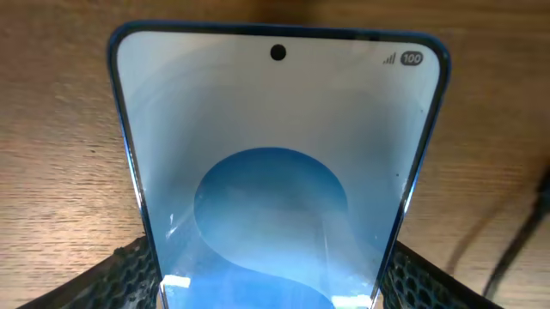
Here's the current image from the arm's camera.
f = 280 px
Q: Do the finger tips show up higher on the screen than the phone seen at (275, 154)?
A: no
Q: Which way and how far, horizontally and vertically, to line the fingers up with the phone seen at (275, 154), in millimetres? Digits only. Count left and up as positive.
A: (-1, 42)
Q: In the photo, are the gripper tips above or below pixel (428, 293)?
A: above
